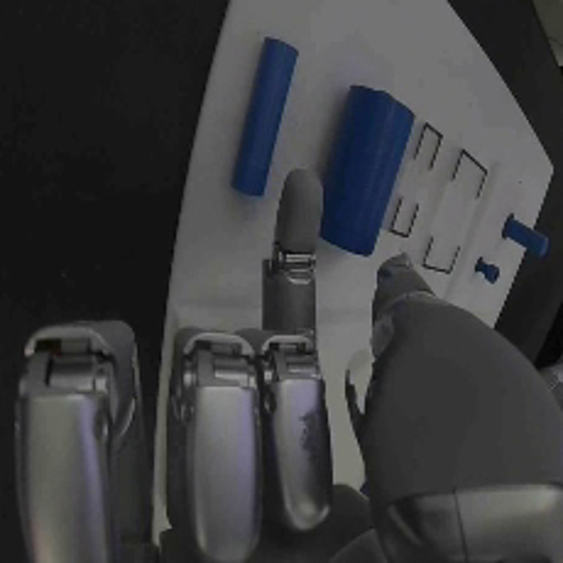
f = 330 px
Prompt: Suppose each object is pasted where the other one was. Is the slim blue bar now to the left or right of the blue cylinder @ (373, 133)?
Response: right

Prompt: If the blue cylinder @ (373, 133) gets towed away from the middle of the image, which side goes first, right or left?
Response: right

